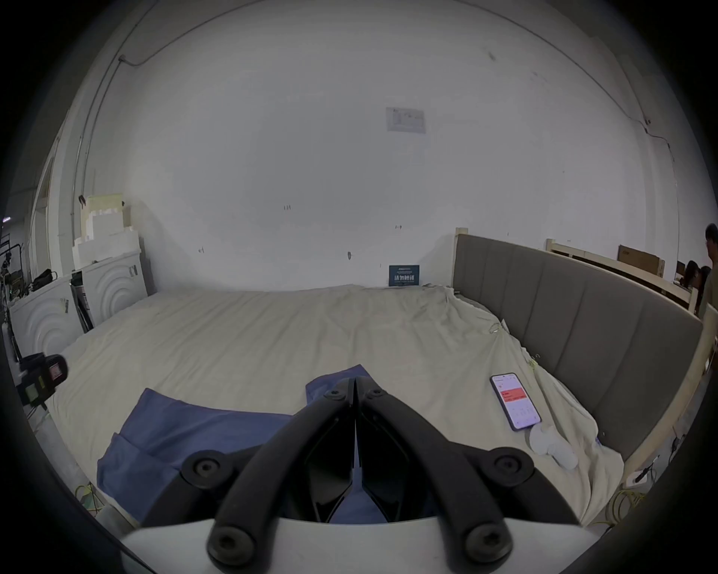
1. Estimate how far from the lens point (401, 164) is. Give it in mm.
~1013 millimetres
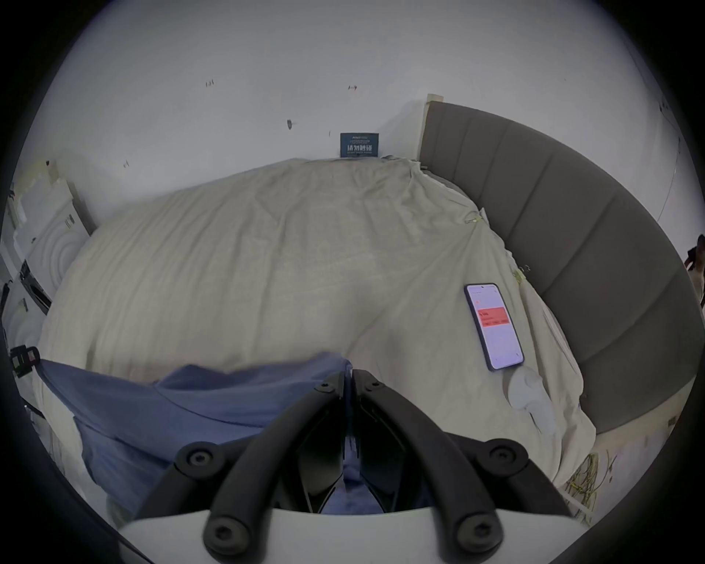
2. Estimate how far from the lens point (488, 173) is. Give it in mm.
~419 millimetres
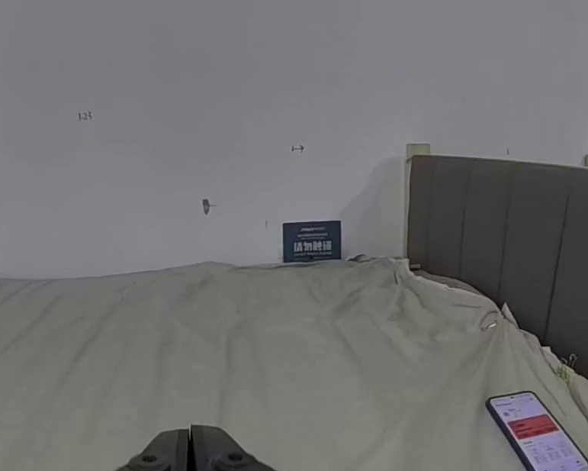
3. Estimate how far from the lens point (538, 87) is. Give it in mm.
~1362 millimetres
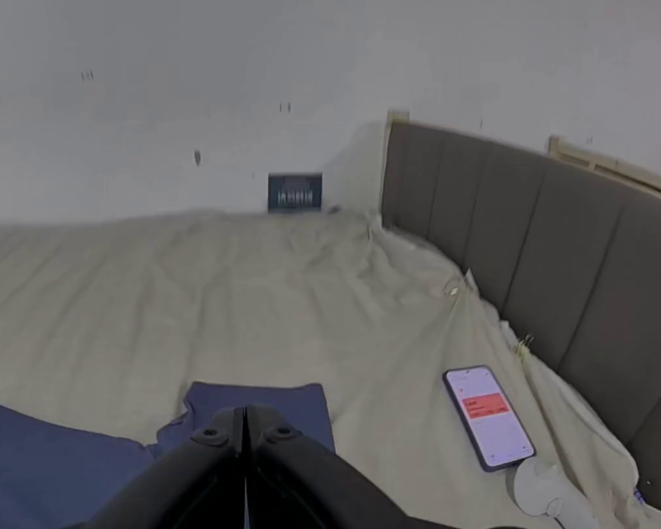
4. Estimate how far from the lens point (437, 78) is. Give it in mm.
~1146 millimetres
